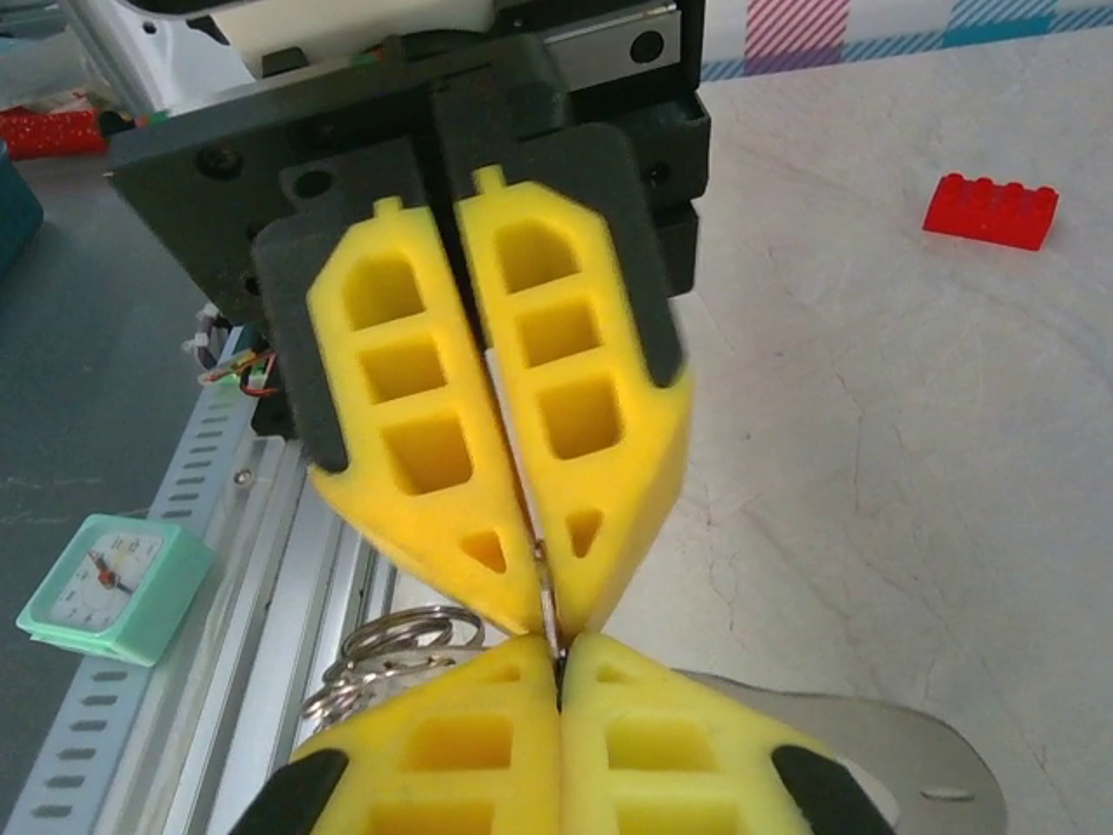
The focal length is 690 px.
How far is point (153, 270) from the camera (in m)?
0.524
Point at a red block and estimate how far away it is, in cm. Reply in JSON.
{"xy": [976, 209], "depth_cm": 40.1}
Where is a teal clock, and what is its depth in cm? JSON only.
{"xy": [113, 599], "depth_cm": 31.1}
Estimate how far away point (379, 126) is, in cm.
10.8
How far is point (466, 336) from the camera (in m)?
0.094
